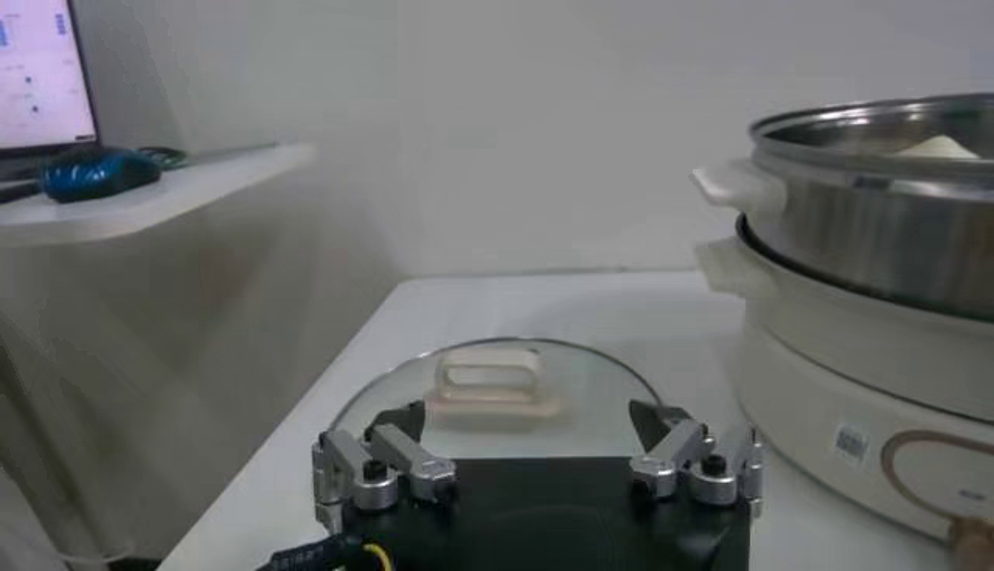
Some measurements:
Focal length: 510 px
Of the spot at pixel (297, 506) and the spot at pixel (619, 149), the spot at pixel (297, 506) is lower.
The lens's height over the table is 28 cm.
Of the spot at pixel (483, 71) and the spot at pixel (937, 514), the spot at pixel (937, 514) is lower.
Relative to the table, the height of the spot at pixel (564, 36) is 30 cm.
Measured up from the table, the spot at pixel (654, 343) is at 0 cm.
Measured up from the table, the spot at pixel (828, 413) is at 6 cm.
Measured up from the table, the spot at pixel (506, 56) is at 28 cm.
